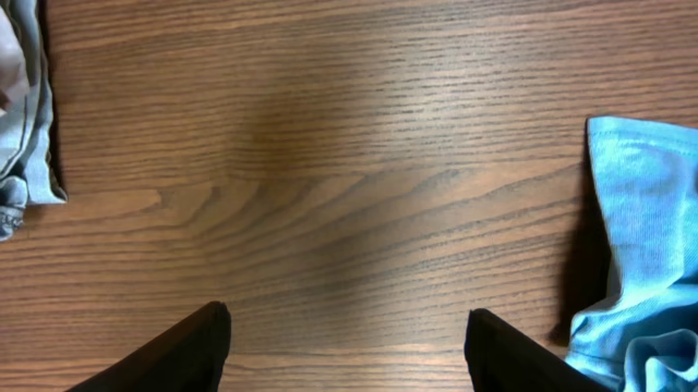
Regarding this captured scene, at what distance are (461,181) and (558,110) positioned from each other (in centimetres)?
6.6

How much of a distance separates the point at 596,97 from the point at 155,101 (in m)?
0.255

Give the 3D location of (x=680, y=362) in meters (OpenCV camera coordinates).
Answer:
(0.193, 0.096, 0.205)

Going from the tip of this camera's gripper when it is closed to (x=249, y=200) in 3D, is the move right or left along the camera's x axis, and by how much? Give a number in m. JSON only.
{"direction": "left", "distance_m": 0.062}

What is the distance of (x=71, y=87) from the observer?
0.695ft

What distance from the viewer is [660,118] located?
0.197 metres

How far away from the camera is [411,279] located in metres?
0.228

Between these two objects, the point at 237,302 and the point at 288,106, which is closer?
the point at 288,106

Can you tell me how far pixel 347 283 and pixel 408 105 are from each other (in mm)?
118

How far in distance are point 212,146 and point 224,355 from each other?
0.495ft

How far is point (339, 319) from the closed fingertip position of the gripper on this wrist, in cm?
15.1

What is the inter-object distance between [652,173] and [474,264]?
4.42 inches

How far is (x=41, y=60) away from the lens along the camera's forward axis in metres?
0.202

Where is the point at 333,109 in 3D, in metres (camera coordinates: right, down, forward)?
(-0.010, -0.051, 0.206)

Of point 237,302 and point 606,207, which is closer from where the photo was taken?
point 606,207

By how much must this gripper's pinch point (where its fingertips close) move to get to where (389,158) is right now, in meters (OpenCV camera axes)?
(0.025, -0.057, 0.116)

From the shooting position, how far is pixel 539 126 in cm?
20.2

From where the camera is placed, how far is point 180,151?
8.56 inches

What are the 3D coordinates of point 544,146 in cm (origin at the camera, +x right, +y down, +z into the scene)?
(11.3, -2.9, 20.4)

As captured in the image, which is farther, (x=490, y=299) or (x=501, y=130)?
(x=490, y=299)

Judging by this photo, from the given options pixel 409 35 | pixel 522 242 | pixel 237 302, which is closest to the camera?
pixel 409 35

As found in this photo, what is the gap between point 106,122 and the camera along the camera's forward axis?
0.707 feet

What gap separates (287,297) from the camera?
9.30 inches

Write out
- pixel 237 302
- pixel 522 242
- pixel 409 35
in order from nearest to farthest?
1. pixel 409 35
2. pixel 522 242
3. pixel 237 302

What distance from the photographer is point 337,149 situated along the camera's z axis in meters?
0.212

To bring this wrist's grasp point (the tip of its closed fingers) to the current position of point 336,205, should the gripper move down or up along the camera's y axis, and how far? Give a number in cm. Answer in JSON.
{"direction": "up", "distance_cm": 2.9}

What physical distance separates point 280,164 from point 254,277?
78 mm
